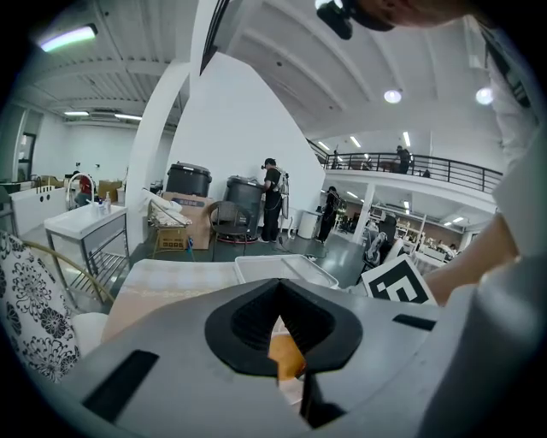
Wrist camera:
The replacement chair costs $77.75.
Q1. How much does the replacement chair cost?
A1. The replacement chair costs $77.75.

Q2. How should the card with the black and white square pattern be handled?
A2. Hold it by the edges, without bending it.

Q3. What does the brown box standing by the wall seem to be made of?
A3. Cardboard

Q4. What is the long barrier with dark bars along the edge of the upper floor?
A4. It is a railing.

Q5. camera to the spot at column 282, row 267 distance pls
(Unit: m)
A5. approx. 0.46 meters

